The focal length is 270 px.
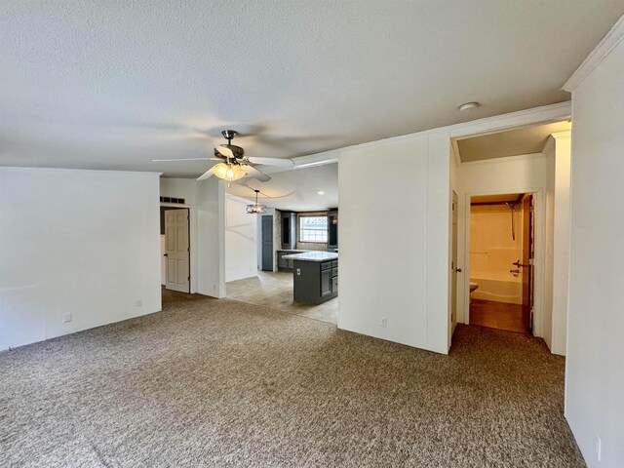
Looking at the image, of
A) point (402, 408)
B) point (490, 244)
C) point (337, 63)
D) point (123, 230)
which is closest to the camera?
point (337, 63)

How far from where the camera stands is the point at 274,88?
1957 mm

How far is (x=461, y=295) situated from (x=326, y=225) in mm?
5740

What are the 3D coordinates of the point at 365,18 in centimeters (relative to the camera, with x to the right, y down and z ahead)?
(25, -102, 129)

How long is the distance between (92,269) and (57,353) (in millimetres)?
1316

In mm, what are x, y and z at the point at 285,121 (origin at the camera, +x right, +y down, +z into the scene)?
(-258, -1083, 2623)

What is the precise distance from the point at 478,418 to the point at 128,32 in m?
3.28

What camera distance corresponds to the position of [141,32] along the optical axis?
4.42ft

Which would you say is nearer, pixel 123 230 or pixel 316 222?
pixel 123 230

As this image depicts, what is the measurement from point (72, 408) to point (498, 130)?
4.54m

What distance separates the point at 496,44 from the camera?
58.9 inches

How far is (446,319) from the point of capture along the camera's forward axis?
3.01 meters

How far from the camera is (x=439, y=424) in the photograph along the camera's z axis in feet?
6.52

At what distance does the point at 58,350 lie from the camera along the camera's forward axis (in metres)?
3.35

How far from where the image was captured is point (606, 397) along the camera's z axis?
1424mm

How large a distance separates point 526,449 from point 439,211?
2.10 m

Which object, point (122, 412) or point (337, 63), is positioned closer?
point (337, 63)

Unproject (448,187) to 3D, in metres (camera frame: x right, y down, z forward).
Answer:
(1.49, -0.51, 3.00)

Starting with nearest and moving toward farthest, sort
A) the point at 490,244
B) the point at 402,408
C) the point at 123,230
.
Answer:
1. the point at 402,408
2. the point at 123,230
3. the point at 490,244

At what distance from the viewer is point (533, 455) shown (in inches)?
67.6

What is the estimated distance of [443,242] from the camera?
3027 mm

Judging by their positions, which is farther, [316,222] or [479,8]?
[316,222]

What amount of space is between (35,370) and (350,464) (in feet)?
11.0
